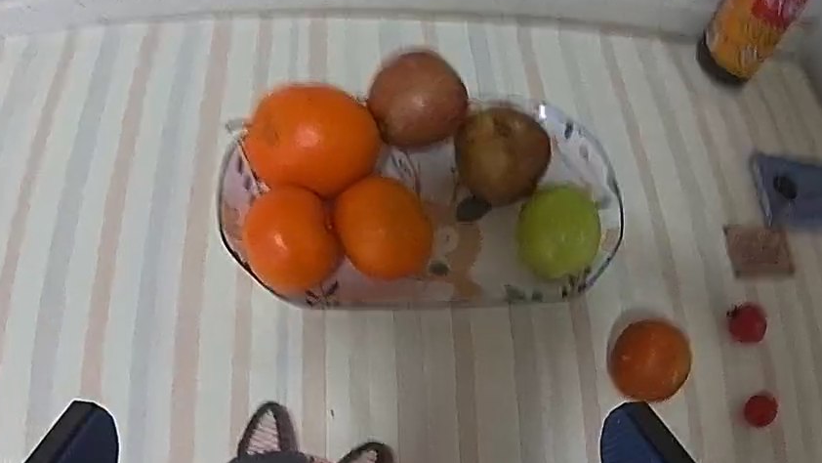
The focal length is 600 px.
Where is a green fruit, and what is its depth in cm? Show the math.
Pixel: (559, 231)
Edges: (557, 281), (564, 183)
Size in pixels = √((564 − 557)² + (281 − 183)²) = 98 px
Real size ≈ 6.2 cm
Distance = focal length × real size / size in pixels = 600 × 6.2 / 98 = 38.0 cm
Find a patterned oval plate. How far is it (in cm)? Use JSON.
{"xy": [603, 174], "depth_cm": 40.8}
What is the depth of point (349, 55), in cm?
47.8
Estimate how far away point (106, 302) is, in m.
0.378
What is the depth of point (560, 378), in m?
0.369
